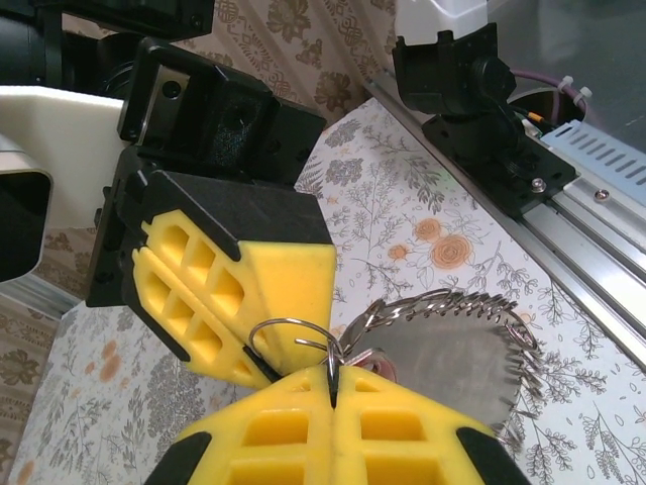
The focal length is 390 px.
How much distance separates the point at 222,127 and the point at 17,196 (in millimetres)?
64

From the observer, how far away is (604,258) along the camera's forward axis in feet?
1.00

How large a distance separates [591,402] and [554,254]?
0.13 meters

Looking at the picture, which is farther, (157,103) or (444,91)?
(444,91)

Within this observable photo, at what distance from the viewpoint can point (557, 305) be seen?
301mm

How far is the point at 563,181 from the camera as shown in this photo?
0.35 metres

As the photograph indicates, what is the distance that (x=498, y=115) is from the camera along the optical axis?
365 millimetres

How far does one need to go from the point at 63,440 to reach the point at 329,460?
0.63 meters

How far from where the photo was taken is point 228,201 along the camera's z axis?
117mm

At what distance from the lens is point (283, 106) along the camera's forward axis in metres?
0.14

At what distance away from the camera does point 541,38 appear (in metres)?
0.50

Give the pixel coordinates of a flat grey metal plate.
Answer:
[444, 358]

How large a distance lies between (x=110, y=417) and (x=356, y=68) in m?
0.63

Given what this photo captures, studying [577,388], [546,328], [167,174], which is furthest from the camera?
[546,328]

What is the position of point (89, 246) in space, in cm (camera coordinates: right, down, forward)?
(-44.9, 0.6, 73.8)

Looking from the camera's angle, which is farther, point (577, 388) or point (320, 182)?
point (320, 182)

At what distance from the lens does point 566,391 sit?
0.871 ft

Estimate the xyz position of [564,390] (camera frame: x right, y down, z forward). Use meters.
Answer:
(0.163, 0.101, 0.267)
